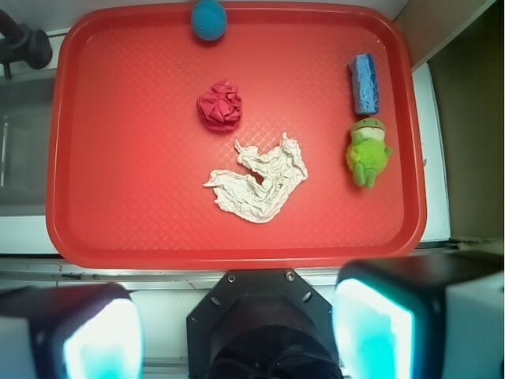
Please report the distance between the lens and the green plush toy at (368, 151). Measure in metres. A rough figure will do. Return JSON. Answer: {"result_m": 0.29}
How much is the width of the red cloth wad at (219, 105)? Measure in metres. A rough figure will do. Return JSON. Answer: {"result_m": 0.05}
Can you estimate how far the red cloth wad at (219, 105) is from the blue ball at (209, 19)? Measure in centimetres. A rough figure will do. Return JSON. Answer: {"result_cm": 11}
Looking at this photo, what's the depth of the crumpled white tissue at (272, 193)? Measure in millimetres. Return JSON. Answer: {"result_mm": 307}
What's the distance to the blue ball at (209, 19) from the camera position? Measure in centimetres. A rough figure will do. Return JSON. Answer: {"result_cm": 30}
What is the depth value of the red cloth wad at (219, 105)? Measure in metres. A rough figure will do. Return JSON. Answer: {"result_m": 0.30}
